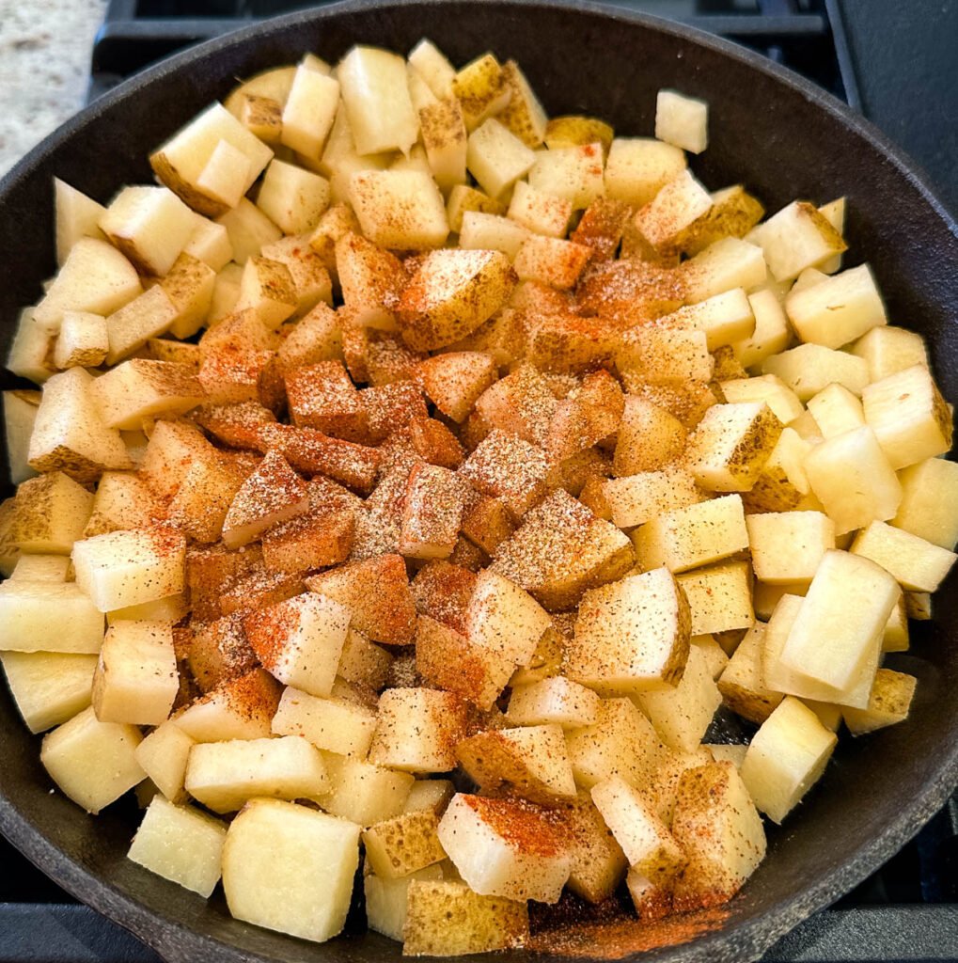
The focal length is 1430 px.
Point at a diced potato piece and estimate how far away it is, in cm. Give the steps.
Location: (714, 835)
Edge pixels: (711, 905), (718, 764)
Apparent span = √((718 - 711)² + (905 - 764)²) = 141 px
Real span ≈ 2.8 cm
Distance from the camera = focal length · real span / apparent span = 1430 · 2.8 / 141 = 28.4 cm
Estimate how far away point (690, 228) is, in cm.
35.9
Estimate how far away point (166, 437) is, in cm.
32.6
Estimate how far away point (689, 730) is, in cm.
30.1
